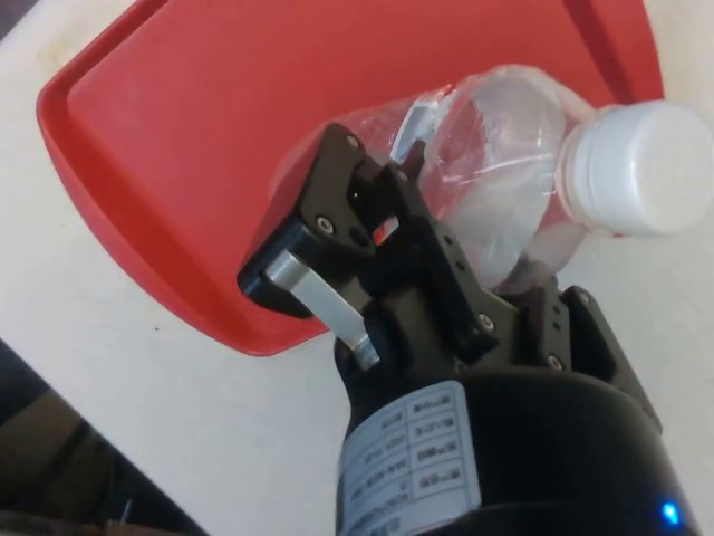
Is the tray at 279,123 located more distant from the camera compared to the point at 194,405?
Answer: no
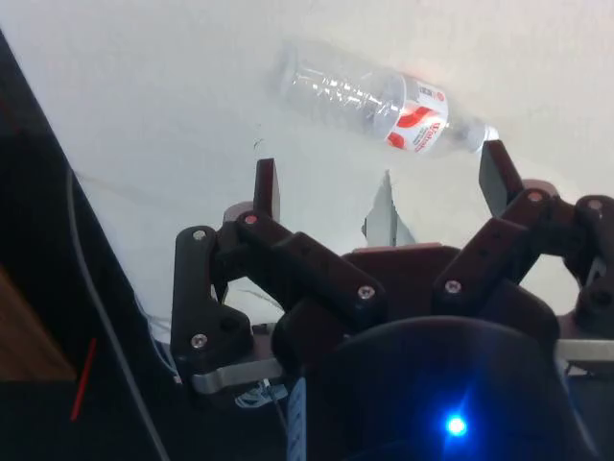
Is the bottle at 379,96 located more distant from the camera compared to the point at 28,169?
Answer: no
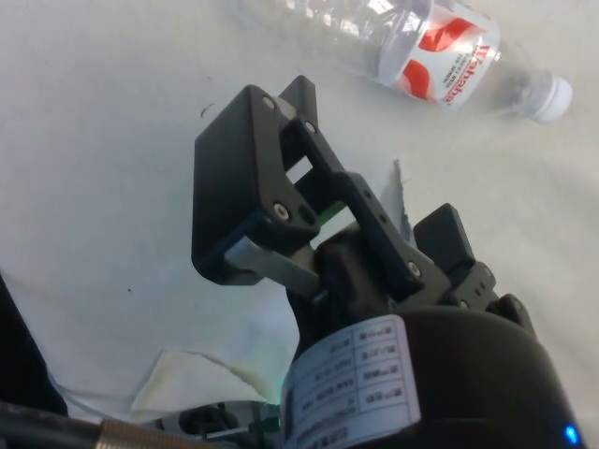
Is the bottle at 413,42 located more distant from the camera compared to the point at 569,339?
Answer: no
